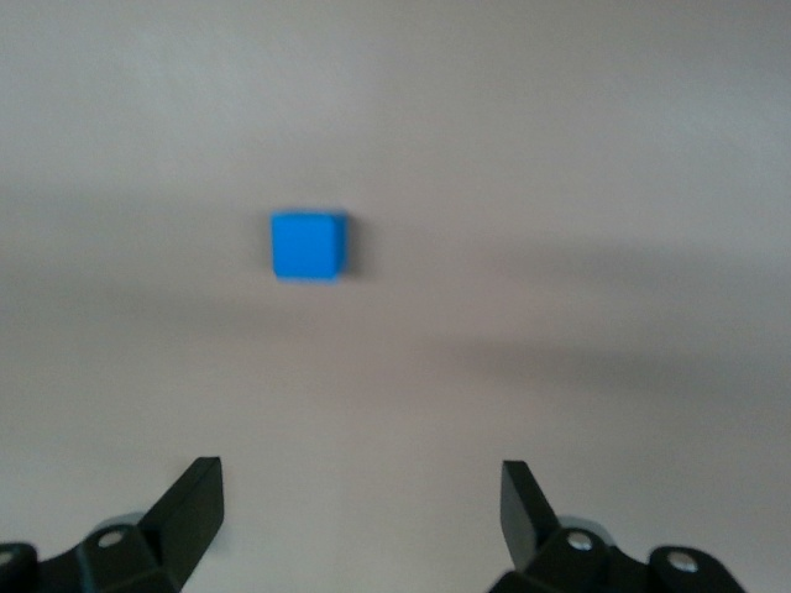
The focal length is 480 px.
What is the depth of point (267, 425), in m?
0.462
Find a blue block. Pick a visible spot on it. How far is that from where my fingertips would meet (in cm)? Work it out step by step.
Where the fingertips would meet: pixel (367, 472), depth ~ 16.4 cm
Blue block: pixel (309, 245), depth ~ 35.9 cm
Forward = object depth - fingertip depth = 35.9 - 16.4 = 19.5 cm
Right of the fingertips ~ -5.6 cm
Down from the fingertips ~ -10.0 cm
Straight-line distance = sqrt(forward**2 + right**2 + down**2) = sqrt(19.5**2 + (-5.6)**2 + (-10.0)**2) = 22.6 cm
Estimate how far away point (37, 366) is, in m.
0.465
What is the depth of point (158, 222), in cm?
41.3
